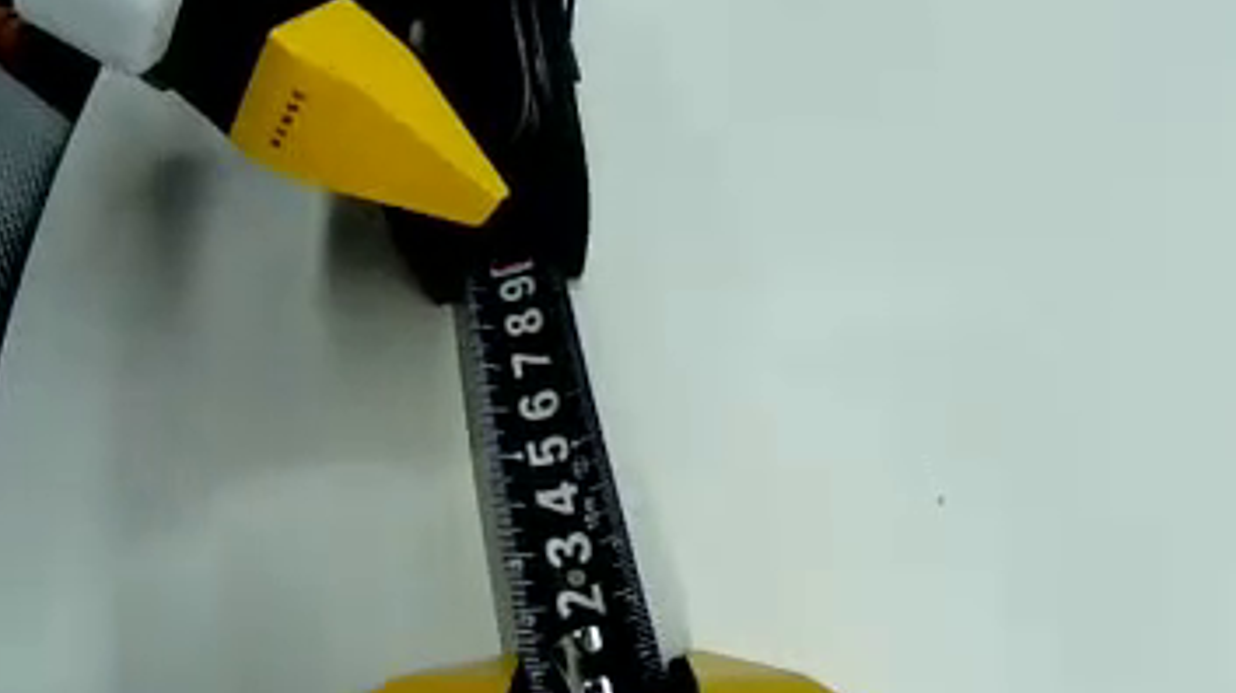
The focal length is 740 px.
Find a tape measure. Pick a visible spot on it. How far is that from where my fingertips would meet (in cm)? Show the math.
Where the fingertips would meet: at (603, 650), depth ≈ 12.5 cm
Tape measure: at (589, 649), depth ≈ 11.1 cm
Forward = object depth - fingertip depth = 11.1 - 12.5 = -1.4 cm
Right of the fingertips ≈ -0.3 cm
Down from the fingertips ≈ -0.7 cm
Straight-line distance = √(forward² + right² + down²) = √((-1.4)² + (-0.3)² + (-0.7)²) = 1.6 cm
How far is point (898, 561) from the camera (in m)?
0.129
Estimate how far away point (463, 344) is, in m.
0.159
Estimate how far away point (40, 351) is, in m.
0.176
